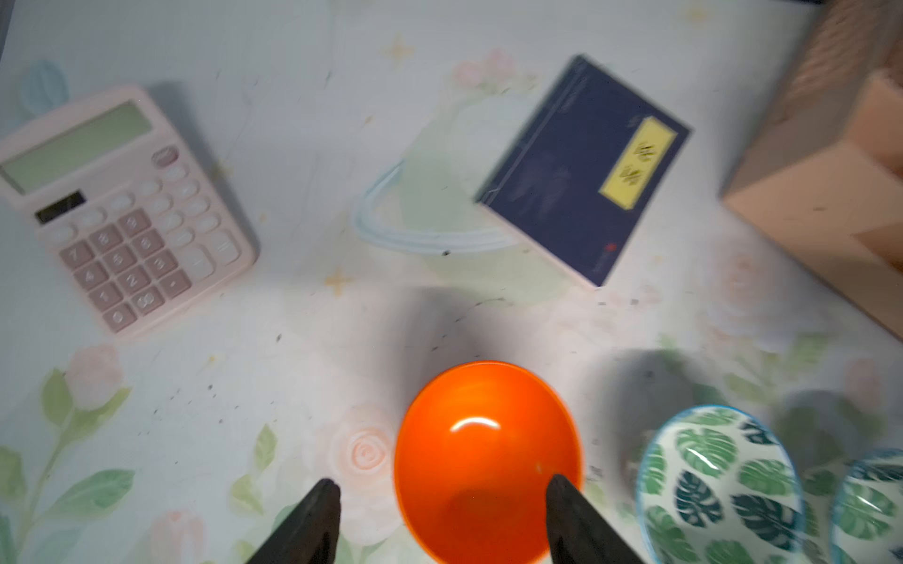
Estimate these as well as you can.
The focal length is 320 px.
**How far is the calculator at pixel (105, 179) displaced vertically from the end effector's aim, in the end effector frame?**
up: 55mm

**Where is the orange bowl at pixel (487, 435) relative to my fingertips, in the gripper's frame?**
right: 34mm / down: 114mm / forward: 111mm

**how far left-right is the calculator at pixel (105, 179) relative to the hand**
left: 249mm

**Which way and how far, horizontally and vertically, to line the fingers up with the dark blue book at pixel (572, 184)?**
right: 119mm / up: 42mm

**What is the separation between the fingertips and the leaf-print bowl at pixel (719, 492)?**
301mm

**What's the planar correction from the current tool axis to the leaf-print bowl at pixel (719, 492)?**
right: 230mm / down: 166mm

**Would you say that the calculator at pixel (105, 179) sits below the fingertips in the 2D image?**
no

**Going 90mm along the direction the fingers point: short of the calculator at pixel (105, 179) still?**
yes

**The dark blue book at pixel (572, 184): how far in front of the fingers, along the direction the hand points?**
241mm

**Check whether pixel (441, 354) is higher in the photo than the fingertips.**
yes

